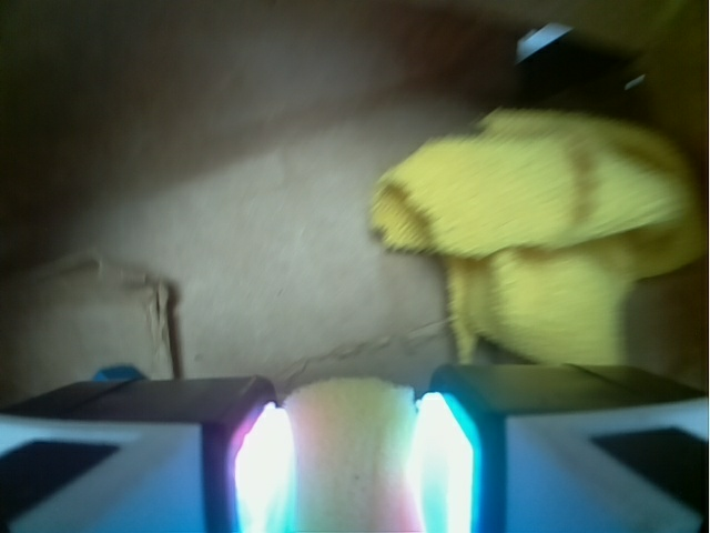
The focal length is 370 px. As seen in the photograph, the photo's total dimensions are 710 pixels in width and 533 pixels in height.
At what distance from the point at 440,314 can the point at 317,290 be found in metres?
0.044

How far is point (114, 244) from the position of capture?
0.392ft

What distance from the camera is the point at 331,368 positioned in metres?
0.126

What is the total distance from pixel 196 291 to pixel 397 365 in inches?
2.89

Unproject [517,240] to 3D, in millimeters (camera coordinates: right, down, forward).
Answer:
(46, -8, 92)

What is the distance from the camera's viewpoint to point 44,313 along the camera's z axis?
0.383ft

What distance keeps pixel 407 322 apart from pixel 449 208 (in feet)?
0.155

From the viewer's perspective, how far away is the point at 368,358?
12.8cm

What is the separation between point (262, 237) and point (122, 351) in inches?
2.36

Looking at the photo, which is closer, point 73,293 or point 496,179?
point 496,179

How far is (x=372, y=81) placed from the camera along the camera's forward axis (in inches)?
4.66

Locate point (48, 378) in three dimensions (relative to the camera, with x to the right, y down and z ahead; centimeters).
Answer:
(-9.7, 3.5, 11.5)

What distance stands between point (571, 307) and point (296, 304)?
0.081 m

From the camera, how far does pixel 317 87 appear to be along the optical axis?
0.115 meters

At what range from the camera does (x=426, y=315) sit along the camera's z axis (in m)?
0.130

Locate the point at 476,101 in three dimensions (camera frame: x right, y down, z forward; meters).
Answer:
(0.049, -0.060, 0.126)

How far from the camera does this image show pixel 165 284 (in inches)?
4.78

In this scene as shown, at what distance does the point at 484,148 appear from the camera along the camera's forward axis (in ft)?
0.314

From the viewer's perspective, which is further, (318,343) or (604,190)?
(318,343)
